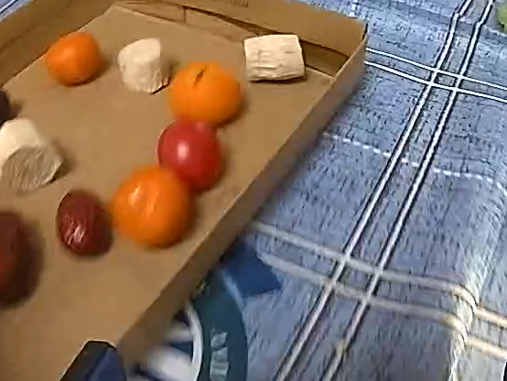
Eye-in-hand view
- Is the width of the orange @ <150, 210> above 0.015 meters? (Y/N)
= Y.
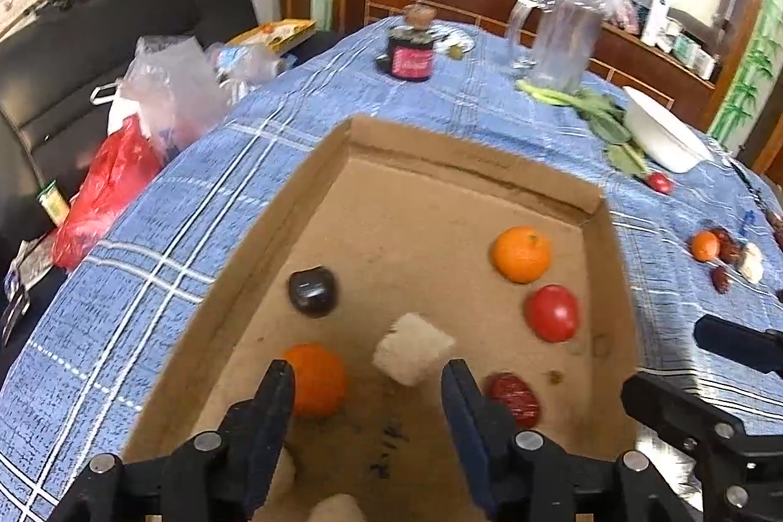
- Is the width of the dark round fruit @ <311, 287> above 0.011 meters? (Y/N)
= Y.
